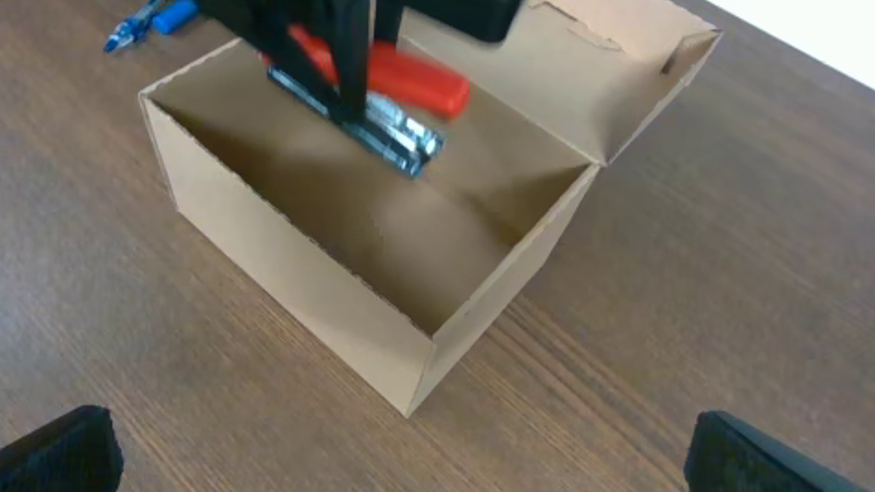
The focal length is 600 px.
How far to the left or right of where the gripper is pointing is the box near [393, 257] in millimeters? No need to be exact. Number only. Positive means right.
-9
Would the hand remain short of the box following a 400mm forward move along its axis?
no
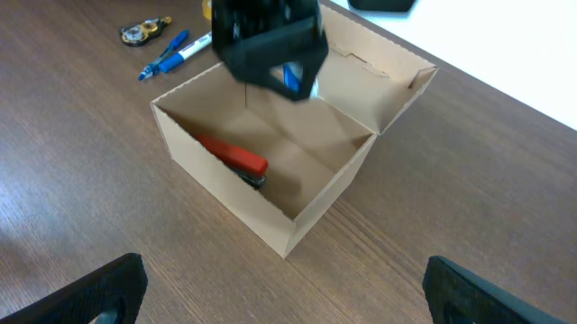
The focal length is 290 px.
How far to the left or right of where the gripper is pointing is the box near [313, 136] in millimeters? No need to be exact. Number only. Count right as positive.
33
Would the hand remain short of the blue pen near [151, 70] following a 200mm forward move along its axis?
yes
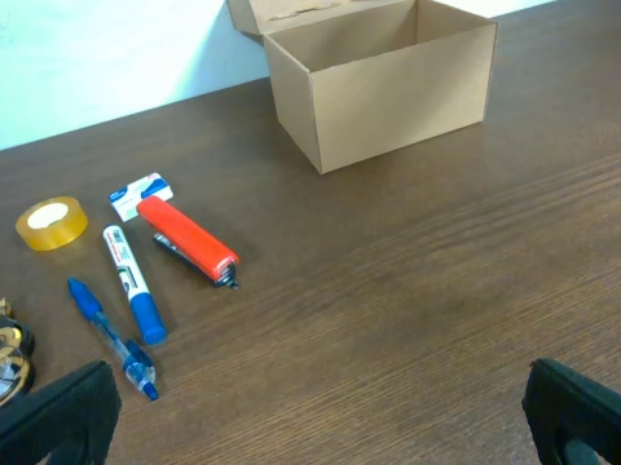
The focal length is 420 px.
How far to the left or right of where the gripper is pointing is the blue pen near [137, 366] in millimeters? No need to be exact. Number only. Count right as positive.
-118
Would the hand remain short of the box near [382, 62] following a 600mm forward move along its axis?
no
